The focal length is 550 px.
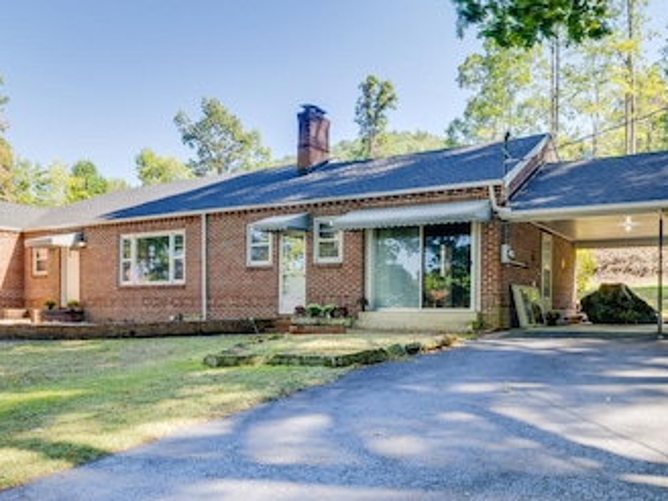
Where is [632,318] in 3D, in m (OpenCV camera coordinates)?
(8.99, 2.05, 15.48)

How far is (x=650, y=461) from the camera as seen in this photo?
3.11m

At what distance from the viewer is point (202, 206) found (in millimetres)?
17431

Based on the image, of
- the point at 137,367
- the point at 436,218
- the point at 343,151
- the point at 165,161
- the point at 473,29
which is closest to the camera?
the point at 473,29

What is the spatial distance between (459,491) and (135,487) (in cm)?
188

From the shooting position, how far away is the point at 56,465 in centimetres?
364

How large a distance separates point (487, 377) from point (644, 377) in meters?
1.82

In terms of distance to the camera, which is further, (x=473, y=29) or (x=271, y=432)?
(x=473, y=29)

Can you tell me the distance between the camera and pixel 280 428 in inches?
171

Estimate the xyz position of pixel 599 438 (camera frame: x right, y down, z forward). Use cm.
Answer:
(192, 136, 363)

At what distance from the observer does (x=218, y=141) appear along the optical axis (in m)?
54.0

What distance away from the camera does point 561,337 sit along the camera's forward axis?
433 inches

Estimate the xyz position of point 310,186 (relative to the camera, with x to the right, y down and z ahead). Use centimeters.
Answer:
(-59, -177, 1642)

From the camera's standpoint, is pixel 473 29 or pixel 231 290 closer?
pixel 473 29

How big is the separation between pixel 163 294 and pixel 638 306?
14801mm

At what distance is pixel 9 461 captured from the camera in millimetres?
3744

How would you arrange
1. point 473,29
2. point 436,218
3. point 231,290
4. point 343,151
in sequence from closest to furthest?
point 473,29 < point 436,218 < point 231,290 < point 343,151

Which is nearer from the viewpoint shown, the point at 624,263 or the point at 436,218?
the point at 436,218

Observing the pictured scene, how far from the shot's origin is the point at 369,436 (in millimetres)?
3996

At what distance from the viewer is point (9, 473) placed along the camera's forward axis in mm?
3502

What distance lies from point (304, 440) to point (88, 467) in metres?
1.43

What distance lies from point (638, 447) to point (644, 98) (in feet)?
99.3

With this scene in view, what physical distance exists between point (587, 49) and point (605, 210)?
20.6 metres
